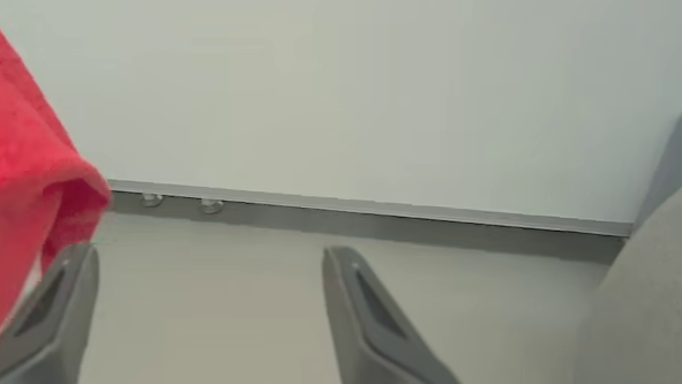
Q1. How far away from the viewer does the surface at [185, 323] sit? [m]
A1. It's roughly 0.635 m from the lens.

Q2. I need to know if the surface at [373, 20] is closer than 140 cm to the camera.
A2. yes

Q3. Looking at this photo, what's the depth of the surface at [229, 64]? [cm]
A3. Maybe 64.3 cm.

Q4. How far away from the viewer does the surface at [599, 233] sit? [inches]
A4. Maybe 28.2 in.

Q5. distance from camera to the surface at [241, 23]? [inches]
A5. About 24.2 in from the camera.

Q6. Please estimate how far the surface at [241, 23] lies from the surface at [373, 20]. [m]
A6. Best guess: 0.138 m.

